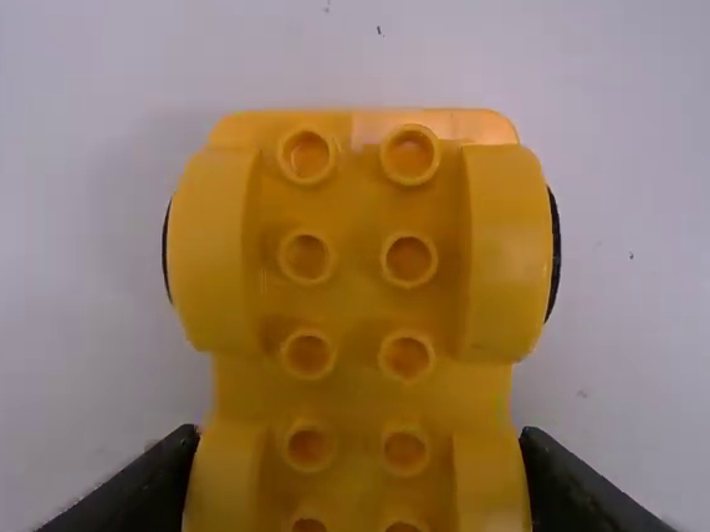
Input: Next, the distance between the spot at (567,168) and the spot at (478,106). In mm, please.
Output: They're about 22 millimetres apart.
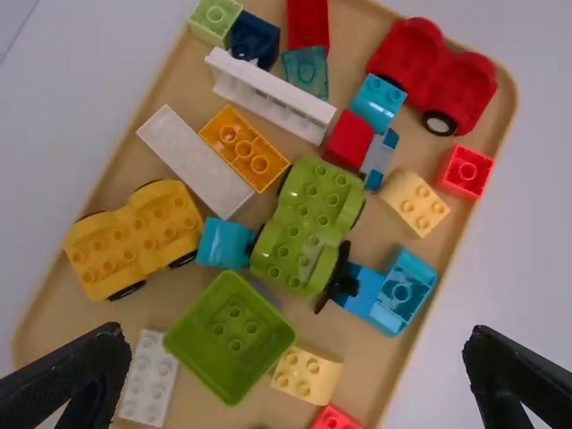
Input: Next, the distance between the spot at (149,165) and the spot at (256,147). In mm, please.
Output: They're about 89 millimetres apart.
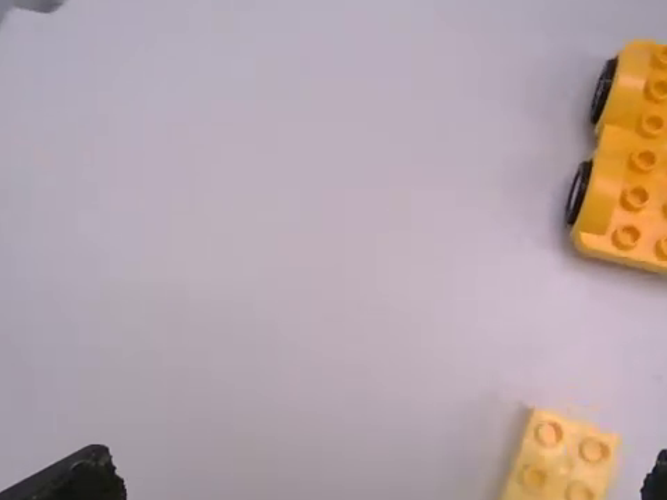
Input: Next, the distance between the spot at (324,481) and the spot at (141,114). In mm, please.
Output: They're about 199 millimetres apart.
